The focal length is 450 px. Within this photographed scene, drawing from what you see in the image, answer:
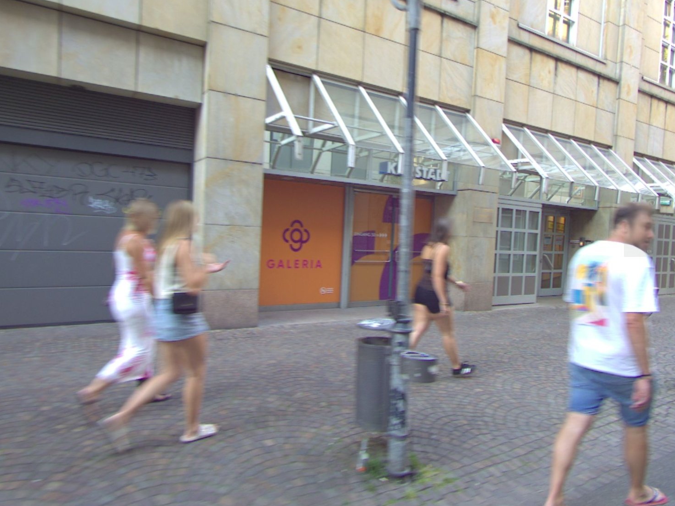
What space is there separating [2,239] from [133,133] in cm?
210

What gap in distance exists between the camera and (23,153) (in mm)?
5816

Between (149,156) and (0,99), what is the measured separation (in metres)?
1.82

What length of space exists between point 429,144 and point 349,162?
176cm

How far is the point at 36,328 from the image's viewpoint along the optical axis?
580 cm

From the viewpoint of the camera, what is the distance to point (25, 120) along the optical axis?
5.69 meters

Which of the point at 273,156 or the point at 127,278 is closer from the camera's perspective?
the point at 127,278

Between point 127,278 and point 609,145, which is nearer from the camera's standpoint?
point 127,278

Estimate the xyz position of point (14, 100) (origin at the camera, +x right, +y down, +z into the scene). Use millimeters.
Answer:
(-3947, -1792, 5473)

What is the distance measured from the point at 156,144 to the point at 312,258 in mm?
3320

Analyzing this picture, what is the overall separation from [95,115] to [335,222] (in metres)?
4.31

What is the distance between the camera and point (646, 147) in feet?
41.9

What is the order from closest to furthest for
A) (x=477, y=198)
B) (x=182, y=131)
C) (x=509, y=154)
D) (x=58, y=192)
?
(x=58, y=192)
(x=182, y=131)
(x=477, y=198)
(x=509, y=154)

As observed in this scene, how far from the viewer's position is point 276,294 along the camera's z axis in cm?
811

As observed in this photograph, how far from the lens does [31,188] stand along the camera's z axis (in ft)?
19.2

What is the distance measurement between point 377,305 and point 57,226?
5664 mm

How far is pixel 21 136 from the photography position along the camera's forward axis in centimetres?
568

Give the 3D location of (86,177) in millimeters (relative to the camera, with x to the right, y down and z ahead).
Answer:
(-3449, -994, 6182)

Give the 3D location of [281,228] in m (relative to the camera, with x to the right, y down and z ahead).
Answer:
(-1.00, -0.43, 8.06)

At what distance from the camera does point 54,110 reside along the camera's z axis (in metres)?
5.88

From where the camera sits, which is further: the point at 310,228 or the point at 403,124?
the point at 310,228

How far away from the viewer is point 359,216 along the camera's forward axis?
8.89 m

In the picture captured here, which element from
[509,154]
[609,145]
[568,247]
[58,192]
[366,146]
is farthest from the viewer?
[609,145]
